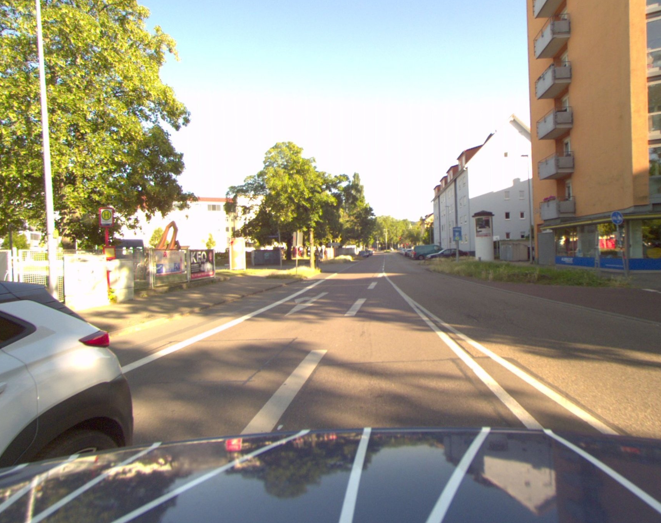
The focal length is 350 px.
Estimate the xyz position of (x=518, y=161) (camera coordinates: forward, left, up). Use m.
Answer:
(44.20, -25.37, 13.35)

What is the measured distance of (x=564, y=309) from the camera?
8.98 m

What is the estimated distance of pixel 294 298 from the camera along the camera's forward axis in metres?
13.6

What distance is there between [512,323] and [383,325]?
113 inches

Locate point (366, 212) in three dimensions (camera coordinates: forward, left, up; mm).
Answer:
(65660, -7128, 9319)

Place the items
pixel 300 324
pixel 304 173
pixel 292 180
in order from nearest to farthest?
pixel 300 324, pixel 292 180, pixel 304 173

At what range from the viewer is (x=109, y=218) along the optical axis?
472 inches

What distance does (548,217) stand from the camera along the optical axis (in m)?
21.4

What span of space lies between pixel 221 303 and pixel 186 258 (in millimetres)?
5595

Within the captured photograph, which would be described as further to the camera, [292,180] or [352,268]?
[352,268]

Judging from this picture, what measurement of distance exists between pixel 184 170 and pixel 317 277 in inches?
457

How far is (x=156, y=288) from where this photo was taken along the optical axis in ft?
50.3

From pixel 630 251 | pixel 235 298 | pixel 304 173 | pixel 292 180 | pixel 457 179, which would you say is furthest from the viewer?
pixel 457 179

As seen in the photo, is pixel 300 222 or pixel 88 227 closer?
pixel 88 227

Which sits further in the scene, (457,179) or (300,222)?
(457,179)

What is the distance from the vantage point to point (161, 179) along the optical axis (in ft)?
49.4

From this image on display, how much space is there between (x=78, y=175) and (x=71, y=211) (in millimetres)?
3169

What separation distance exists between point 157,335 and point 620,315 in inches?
431

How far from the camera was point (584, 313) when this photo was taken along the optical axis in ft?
27.1

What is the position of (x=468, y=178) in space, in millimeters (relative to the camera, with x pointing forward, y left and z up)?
(45527, -18931, 11257)

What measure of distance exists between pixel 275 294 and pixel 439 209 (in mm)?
64459

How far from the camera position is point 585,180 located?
18.7 meters

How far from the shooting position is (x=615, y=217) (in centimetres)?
1382
